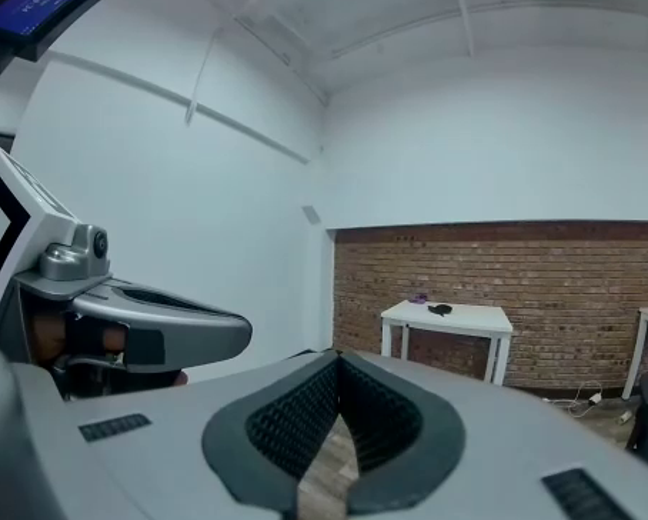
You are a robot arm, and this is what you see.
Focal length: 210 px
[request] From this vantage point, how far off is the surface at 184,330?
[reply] Approximately 0.10 meters.
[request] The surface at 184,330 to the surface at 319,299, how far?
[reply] Approximately 2.17 meters.
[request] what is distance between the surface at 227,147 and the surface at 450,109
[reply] Approximately 1.93 meters.
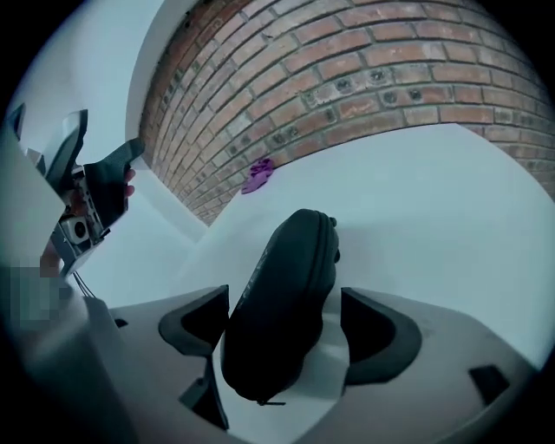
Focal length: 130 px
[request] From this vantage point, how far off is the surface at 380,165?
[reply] Approximately 0.20 meters.
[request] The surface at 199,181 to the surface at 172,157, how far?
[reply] Approximately 0.24 meters.
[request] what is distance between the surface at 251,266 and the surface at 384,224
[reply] Approximately 0.19 meters.
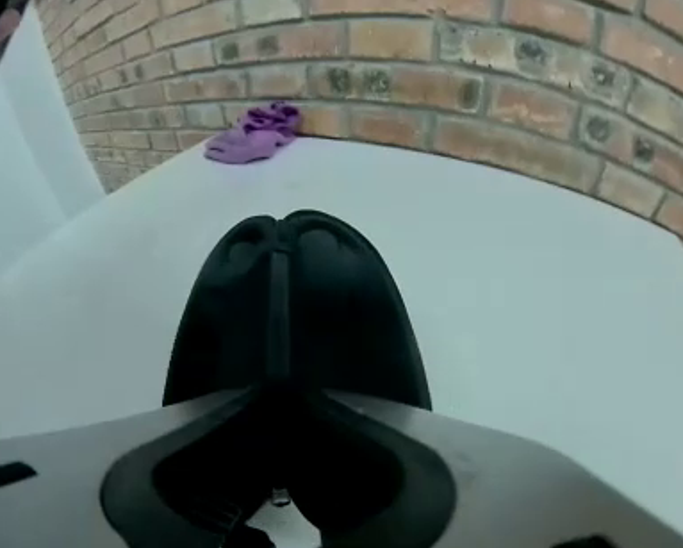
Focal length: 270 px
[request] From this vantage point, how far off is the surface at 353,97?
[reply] Approximately 0.35 meters.
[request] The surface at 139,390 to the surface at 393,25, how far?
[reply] Approximately 0.45 meters.
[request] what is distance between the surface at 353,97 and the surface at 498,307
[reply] Approximately 0.33 meters.
